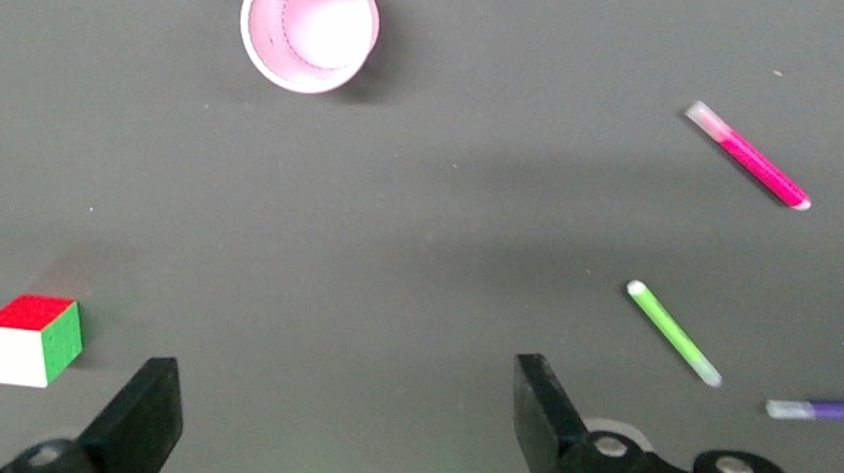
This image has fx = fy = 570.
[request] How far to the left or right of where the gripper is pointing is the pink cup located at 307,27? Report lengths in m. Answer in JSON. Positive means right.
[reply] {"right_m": -0.055}
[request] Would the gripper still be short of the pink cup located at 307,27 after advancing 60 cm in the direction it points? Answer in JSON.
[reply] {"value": false}
